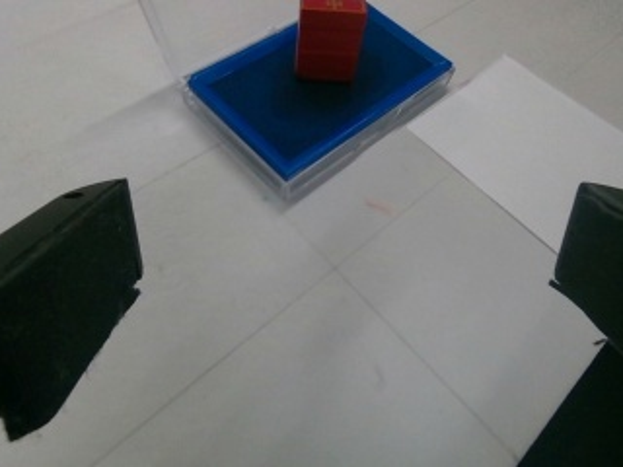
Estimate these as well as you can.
spatial distance the red block @ (x=329, y=35) to the blue case @ (x=296, y=107) (cm) ... 4
spatial distance point (x=405, y=392) to point (x=372, y=119) (cm) ... 14
spatial distance point (x=230, y=360) to point (x=347, y=318) (cm) ... 5
